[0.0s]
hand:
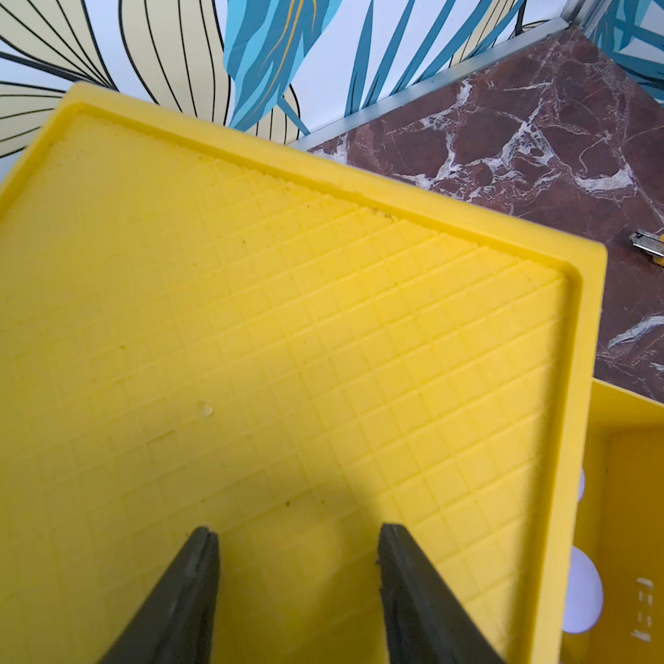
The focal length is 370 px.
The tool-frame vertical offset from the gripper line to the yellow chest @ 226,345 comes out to 3.1cm up.
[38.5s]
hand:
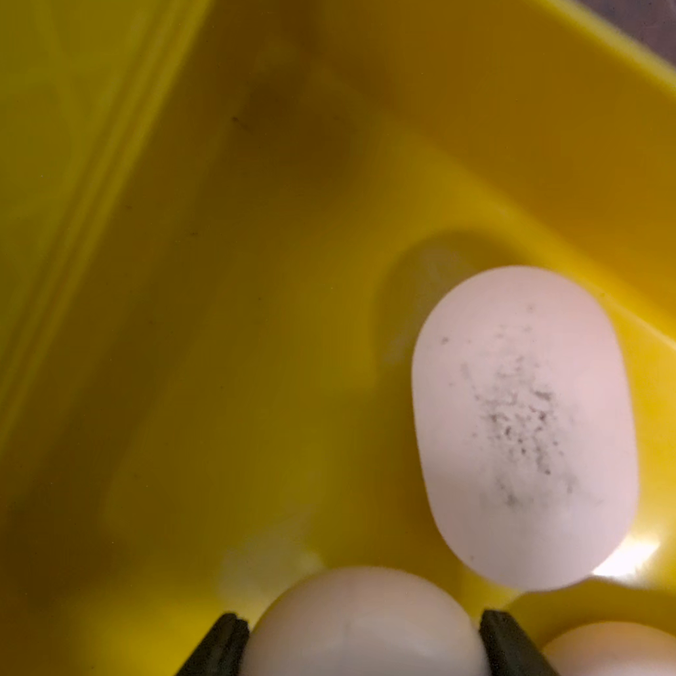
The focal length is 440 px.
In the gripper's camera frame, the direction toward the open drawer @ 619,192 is up.
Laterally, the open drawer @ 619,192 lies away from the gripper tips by 4.2cm to the right.
